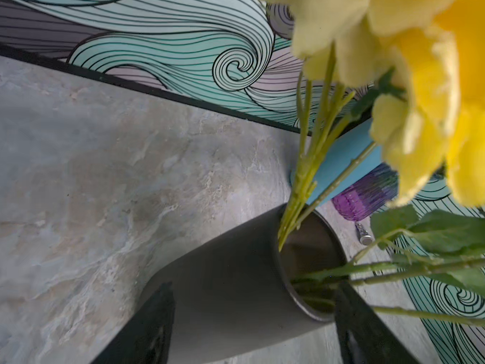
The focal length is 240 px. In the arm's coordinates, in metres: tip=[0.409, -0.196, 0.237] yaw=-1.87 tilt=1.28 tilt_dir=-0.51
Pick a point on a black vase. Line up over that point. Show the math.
Black vase: pixel (240, 309)
Where the gripper would land: (121, 349)
Error right in the image ≈ 0.034 m
Error up in the image ≈ 0.008 m
Image right, in the arm's axes = (cos(yaw), sin(yaw)) = (cos(-1.87), sin(-1.87)) = (-0.295, -0.956)
Image up, in the arm's axes = (-sin(yaw), cos(yaw)) = (0.956, -0.295)
Move = error right * image right + error up * image up = 0.034 * (-0.295, -0.956) + 0.008 * (0.956, -0.295) = (-0.002, -0.035) m
New position = tip + move = (0.409, -0.196) + (-0.002, -0.035) = (0.407, -0.231) m
Distance to move = sqrt((-0.002)^2 + (-0.035)^2) = 0.035 m
Lined up before the move (within 0.02 m)? 0.035 >= 0.02, so no
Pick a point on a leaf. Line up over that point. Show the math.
Leaf: pixel (445, 233)
Where the gripper would land: (121, 349)
Error right in the image ≈ 0.132 m
Error up in the image ≈ 0.044 m
Image right, in the arm's axes = (cos(yaw), sin(yaw)) = (cos(-1.87), sin(-1.87)) = (-0.295, -0.956)
Image up, in the arm's axes = (-sin(yaw), cos(yaw)) = (0.956, -0.295)
Move = error right * image right + error up * image up = 0.132 * (-0.295, -0.956) + 0.044 * (0.956, -0.295) = (0.003, -0.139) m
New position = tip + move = (0.409, -0.196) + (0.003, -0.139) = (0.412, -0.335) m
Distance to move = sqrt(0.003^2 + (-0.139)^2) = 0.139 m
Lined up before the move (within 0.02 m)? 0.139 >= 0.02, so no
